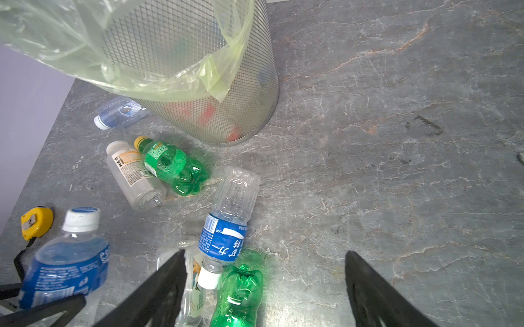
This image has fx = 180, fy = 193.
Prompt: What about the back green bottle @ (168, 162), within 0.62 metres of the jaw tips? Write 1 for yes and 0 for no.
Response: 1

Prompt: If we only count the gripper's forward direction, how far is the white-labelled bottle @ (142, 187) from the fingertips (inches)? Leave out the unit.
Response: 7.9

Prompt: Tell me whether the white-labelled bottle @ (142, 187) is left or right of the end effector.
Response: left

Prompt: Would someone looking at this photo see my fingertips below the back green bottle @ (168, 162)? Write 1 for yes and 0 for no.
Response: 1

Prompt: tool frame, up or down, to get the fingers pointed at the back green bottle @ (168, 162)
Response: down

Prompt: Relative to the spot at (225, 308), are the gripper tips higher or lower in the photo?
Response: higher

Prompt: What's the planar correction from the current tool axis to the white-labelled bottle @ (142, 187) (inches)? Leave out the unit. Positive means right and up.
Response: [-8.1, -3.8]

